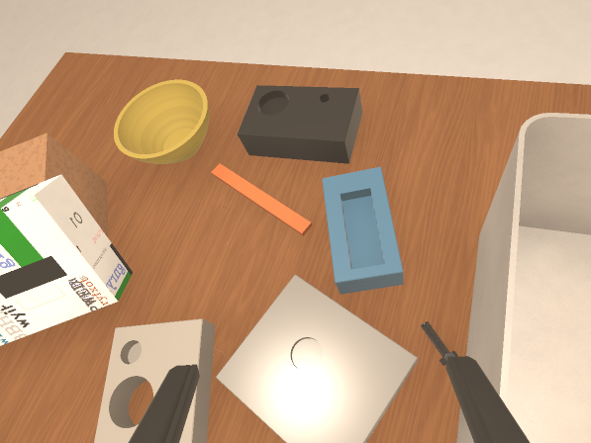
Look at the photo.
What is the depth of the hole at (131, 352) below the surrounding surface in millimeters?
About 8 millimetres

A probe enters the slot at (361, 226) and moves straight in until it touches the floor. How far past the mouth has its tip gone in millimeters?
About 10 millimetres

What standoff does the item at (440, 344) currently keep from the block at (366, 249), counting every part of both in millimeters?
About 29 millimetres

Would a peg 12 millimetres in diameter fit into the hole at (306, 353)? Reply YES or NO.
YES

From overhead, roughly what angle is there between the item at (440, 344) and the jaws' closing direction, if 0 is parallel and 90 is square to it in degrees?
About 63°

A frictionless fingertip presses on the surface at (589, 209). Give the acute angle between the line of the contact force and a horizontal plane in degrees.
About 0°

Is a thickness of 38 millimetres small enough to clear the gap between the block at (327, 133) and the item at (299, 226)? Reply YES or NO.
NO

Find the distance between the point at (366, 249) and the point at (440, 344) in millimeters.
About 73 millimetres

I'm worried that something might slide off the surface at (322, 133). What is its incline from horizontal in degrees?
About 1°

